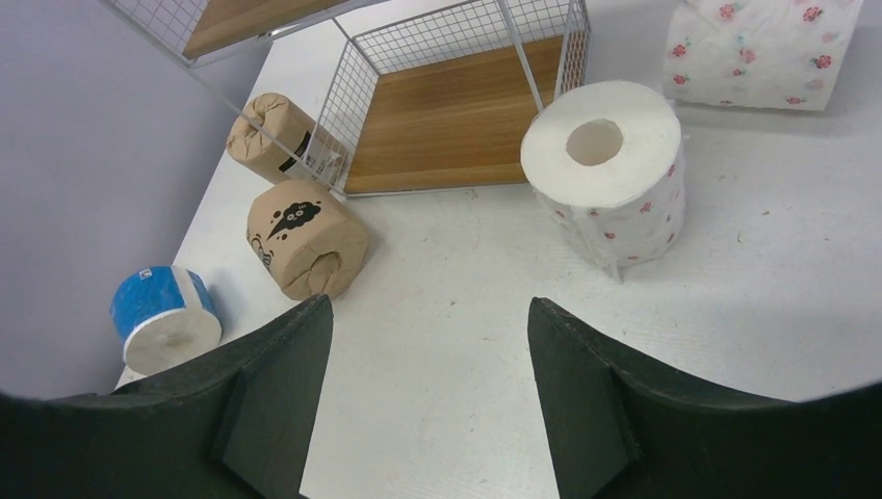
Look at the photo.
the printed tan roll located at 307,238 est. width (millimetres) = 103
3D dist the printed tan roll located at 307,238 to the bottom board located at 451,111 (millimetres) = 235
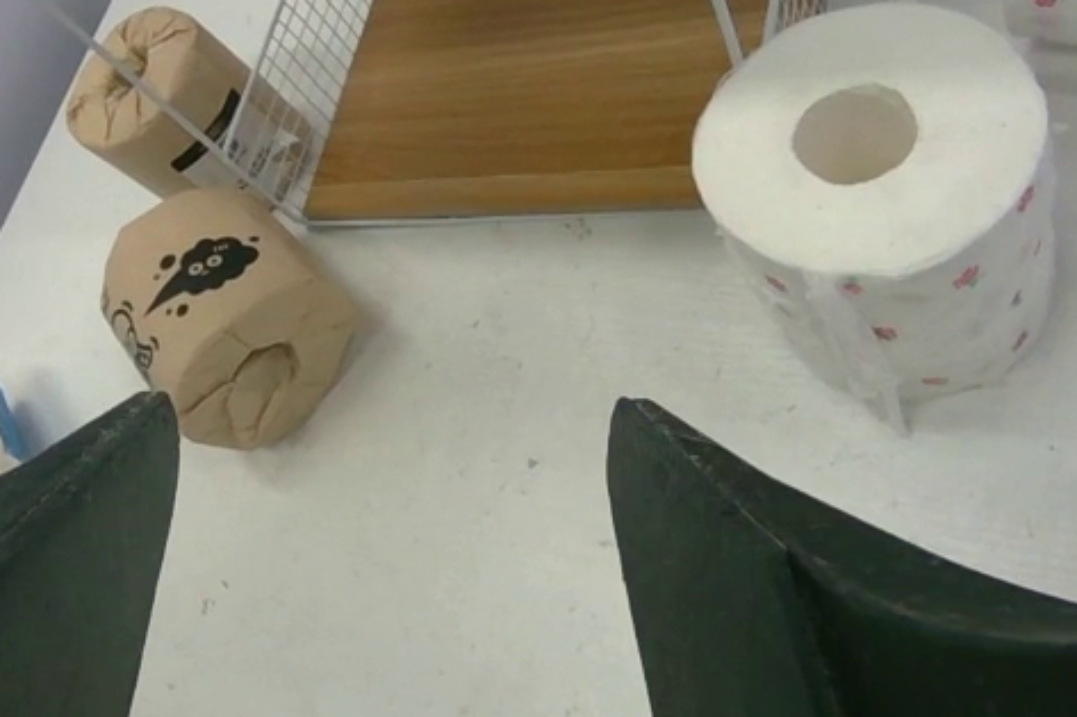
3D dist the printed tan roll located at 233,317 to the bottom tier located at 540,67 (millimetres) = 226
